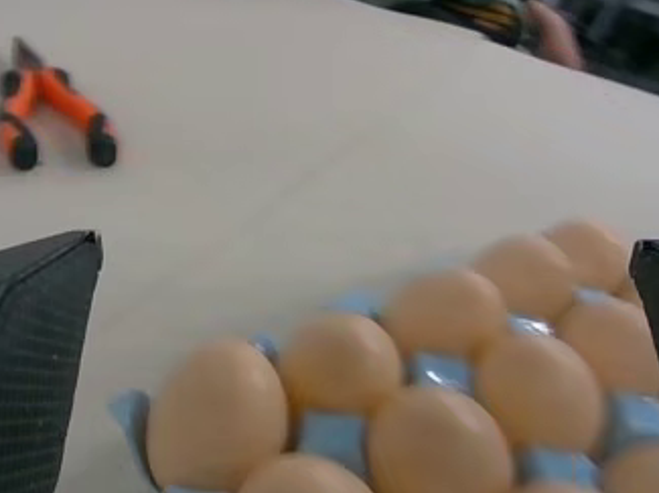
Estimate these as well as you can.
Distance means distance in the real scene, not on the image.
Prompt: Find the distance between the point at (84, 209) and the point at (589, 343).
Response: 23.2 centimeters

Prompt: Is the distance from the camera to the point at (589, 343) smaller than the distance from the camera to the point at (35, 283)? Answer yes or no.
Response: no

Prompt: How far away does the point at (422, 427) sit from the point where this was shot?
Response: 22.1 centimeters

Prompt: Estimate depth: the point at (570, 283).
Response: 31.7 centimeters

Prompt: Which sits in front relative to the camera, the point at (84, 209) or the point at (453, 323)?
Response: the point at (453, 323)

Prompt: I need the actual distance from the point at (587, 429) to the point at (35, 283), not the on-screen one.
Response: 20.3 centimeters

